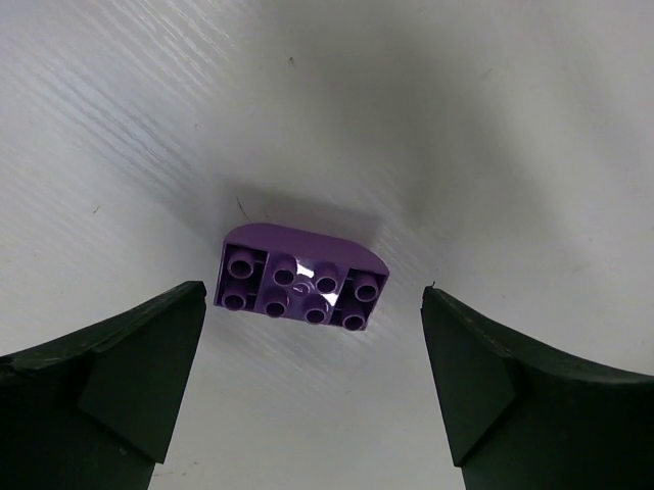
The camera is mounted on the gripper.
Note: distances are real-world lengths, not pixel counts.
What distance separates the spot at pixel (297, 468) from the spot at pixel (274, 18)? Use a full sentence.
The distance from the spot at pixel (297, 468) to the spot at pixel (274, 18) is 25.3 cm.
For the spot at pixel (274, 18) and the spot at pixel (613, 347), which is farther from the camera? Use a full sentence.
Comparing the spot at pixel (613, 347) and the spot at pixel (274, 18), the more distant object is the spot at pixel (613, 347).
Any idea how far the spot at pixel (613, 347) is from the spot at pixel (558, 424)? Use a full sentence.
The Euclidean distance from the spot at pixel (613, 347) to the spot at pixel (558, 424) measures 19.3 cm.
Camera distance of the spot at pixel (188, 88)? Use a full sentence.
In camera coordinates, the spot at pixel (188, 88) has a depth of 13.2 cm.
